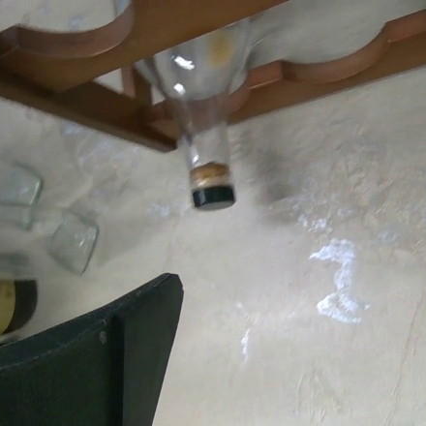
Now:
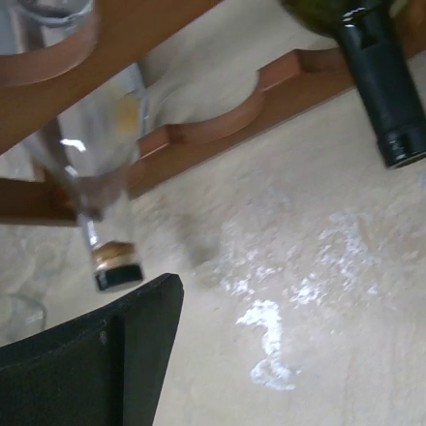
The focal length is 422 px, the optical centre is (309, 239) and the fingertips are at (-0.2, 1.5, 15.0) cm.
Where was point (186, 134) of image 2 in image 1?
[296, 72]
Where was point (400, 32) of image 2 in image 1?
out of view
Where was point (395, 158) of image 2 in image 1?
out of view
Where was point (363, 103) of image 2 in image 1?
out of view
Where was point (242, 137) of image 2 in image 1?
[344, 86]
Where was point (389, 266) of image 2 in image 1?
out of view
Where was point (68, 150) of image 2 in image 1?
[176, 70]
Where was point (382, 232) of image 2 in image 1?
out of view
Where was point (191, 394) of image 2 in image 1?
[252, 320]
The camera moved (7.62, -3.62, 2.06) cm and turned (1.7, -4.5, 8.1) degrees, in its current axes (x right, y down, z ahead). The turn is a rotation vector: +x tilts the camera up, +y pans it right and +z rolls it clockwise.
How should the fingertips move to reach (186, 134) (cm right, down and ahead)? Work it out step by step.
In image 1: (296, 72)
Lens distortion: small
With the camera's turn undone = (296, 72) rotated by (-1.7, 4.5, -8.1) degrees = (307, 88)
Shift in x = 307 - 186 = 121 px
Pixels from centre = 307 - 309 = -2 px
Depth = (focal length * move right - pixels from centre * move ahead) / shift = (422 * 7.62 - (-2) * 2.06) / 121 = (3215.64 - (-4.12)) / 121 = 3219.76 / 121 = 26.6 cm
Right of the camera = (x - centre x) * depth / focal length = (186 - 309) * 26.6 / 422 = -7.8 cm
Down from the camera = (y - centre y) * depth / focal length = (134 - 239) * 26.6 / 422 = -6.6 cm
Offset = (right, down, depth) - fingertips = (-7.8, -6.6, 26.6) - (-0.2, 1.5, 15.0) = (-7.6, -8.1, 11.6) cm
Between the fingers? no
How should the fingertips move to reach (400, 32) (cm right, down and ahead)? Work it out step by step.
In image 1: out of view, so can't triangulate
Depth ~ 21.2 cm
Right of the camera = (x - centre x) * depth / focal length = (400 - 309) * 21.2 / 422 = 4.6 cm
Down from the camera = (y - centre y) * depth / focal length = (32 - 239) * 21.2 / 422 = -10.4 cm
Offset = (right, down, depth) - fingertips = (4.6, -10.4, 21.2) - (-0.2, 1.5, 15.0) = (4.8, -11.9, 6.2) cm
Between the fingers? no
